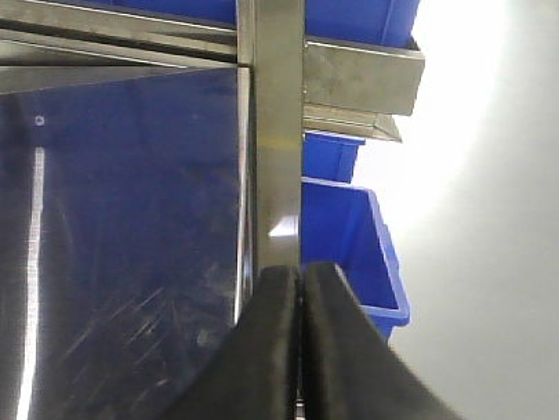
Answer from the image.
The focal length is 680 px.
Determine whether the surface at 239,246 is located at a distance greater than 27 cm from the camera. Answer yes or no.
Yes
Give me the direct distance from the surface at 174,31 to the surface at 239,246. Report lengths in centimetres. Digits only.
33.9
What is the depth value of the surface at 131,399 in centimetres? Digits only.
30.5
